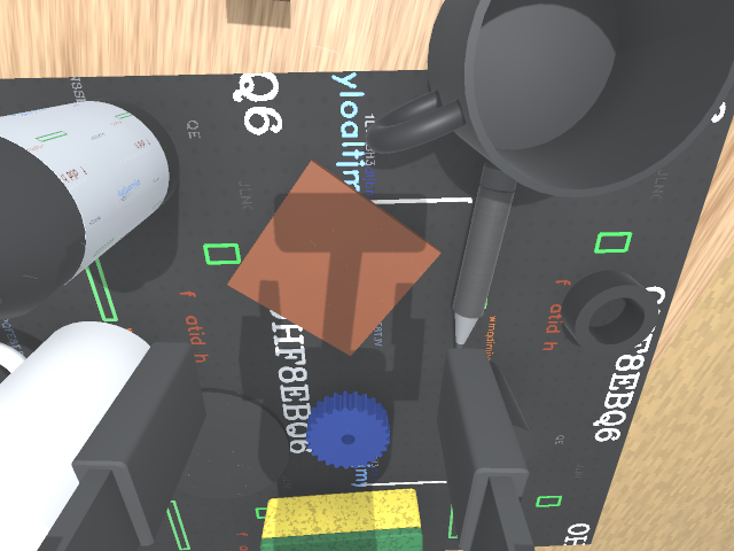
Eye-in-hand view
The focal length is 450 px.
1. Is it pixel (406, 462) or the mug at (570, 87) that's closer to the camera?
The mug at (570, 87) sits closer.
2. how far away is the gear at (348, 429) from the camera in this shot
Looks like 29.5 cm.
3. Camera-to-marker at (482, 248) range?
23.7 cm, roughly.
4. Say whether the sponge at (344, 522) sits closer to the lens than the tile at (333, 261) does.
no
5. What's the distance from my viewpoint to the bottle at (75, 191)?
14.5 cm or so.
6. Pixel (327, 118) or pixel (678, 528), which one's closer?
That's pixel (327, 118).
